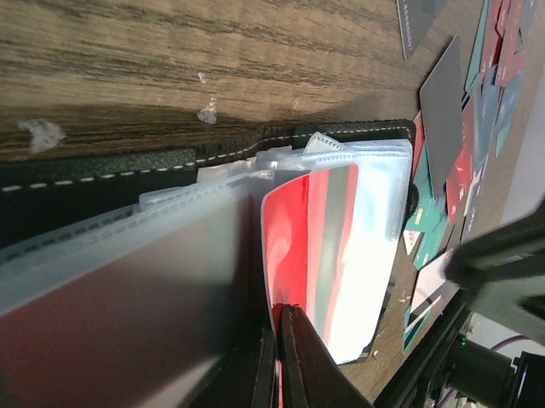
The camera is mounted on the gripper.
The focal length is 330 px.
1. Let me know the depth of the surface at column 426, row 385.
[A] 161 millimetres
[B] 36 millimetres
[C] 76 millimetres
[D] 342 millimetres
D
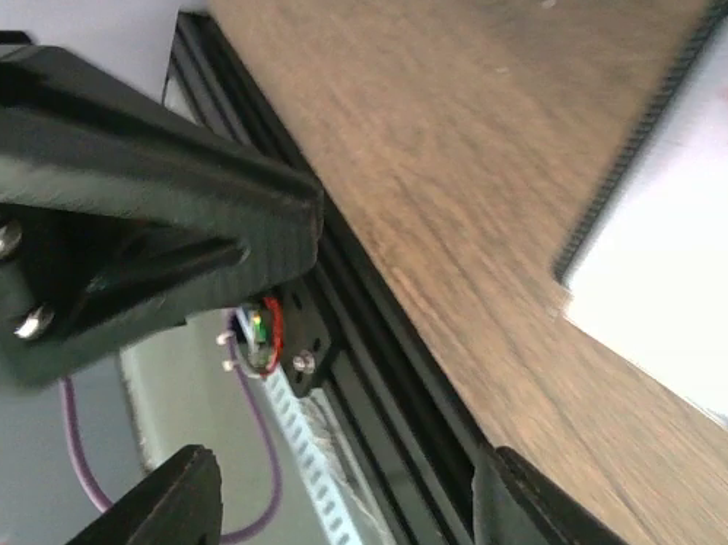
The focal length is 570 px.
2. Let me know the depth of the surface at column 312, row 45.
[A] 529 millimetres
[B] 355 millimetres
B
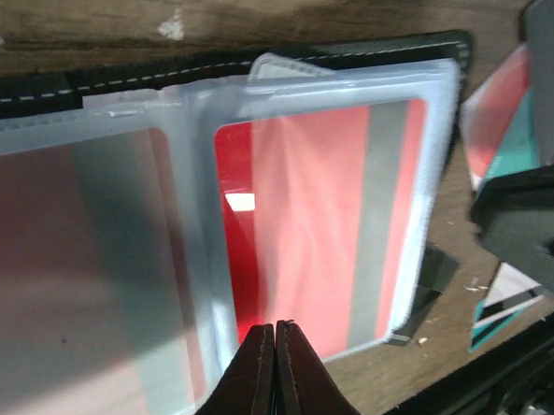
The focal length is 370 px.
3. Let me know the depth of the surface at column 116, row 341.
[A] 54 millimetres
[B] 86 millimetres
B
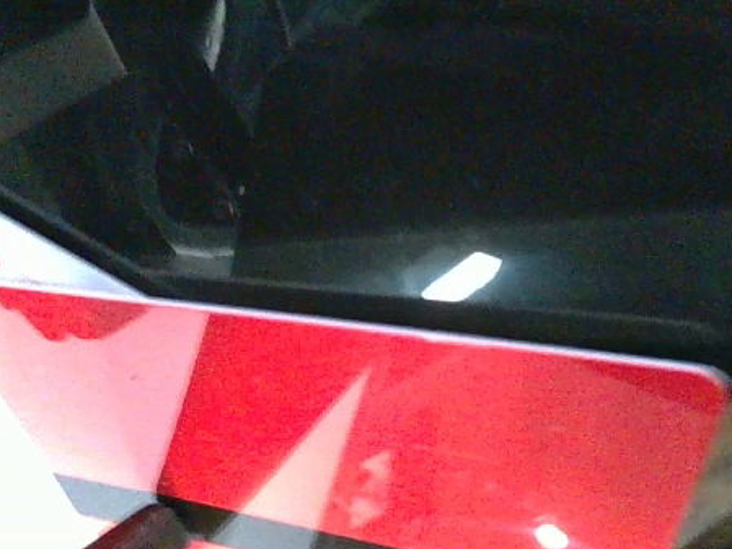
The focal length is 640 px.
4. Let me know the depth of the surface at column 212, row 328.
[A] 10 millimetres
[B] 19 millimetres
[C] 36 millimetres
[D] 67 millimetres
D
